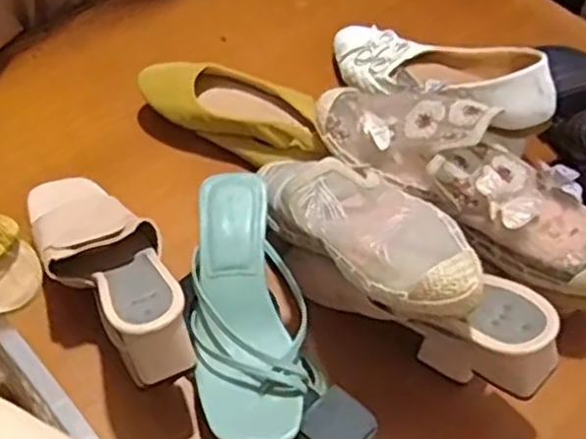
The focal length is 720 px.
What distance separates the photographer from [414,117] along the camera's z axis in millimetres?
635

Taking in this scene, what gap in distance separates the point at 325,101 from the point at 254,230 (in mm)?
154

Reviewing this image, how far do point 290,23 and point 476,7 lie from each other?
227 millimetres

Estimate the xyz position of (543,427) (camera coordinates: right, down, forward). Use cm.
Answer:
(20.3, 17.1, 60.8)

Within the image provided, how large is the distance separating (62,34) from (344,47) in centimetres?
34.5

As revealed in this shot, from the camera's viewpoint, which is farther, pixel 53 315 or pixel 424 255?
pixel 53 315

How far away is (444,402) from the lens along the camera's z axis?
24.53 inches

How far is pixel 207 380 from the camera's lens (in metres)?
0.564

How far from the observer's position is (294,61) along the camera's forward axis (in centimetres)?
85.7

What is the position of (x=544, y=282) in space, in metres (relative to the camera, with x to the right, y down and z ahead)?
(0.204, 0.053, 0.614)

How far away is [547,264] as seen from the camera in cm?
59.8

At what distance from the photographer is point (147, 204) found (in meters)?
0.751

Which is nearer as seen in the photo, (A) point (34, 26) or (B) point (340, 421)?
(B) point (340, 421)

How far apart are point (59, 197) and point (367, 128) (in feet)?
0.997

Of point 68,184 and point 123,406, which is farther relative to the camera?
point 68,184

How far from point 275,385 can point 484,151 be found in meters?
0.270

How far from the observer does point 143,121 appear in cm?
77.7

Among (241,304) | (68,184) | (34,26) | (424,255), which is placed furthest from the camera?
(34,26)

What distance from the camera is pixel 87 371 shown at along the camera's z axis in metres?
0.609

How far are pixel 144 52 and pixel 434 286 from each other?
21.15 inches

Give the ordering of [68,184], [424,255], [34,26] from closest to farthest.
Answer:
[424,255], [68,184], [34,26]

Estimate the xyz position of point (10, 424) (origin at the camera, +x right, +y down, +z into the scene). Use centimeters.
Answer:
(-12.4, 9.0, 30.2)

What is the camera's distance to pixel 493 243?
24.72 inches
